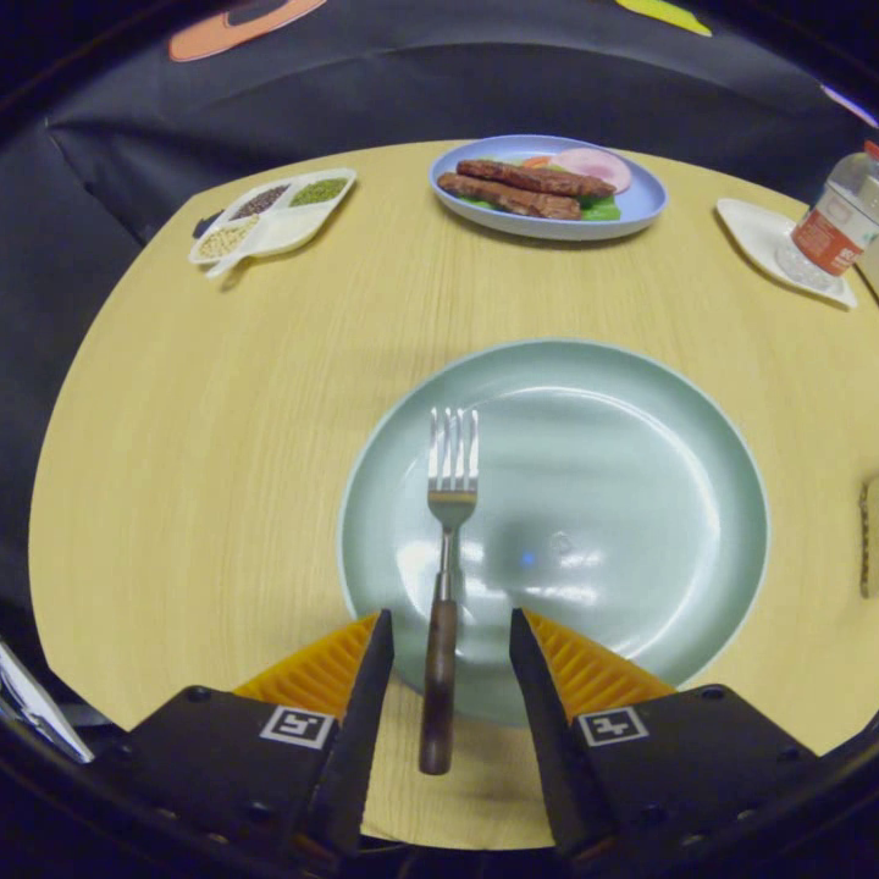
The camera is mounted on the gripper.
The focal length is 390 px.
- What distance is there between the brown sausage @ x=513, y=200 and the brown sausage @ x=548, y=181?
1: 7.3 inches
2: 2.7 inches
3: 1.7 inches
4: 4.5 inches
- 3: 1.7 inches
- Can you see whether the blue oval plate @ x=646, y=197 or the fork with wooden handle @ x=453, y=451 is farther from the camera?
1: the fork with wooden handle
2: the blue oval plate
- 2: the blue oval plate
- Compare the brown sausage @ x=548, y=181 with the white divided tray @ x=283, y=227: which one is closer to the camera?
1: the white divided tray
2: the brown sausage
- 2: the brown sausage
